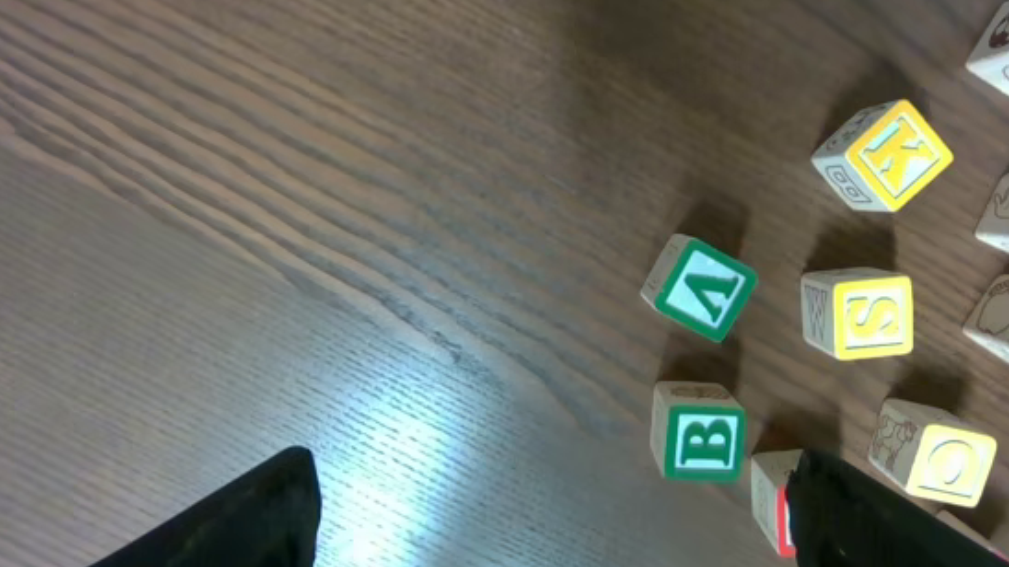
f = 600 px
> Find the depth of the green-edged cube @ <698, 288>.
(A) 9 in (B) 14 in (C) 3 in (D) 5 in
A
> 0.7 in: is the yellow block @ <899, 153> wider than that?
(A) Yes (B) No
A
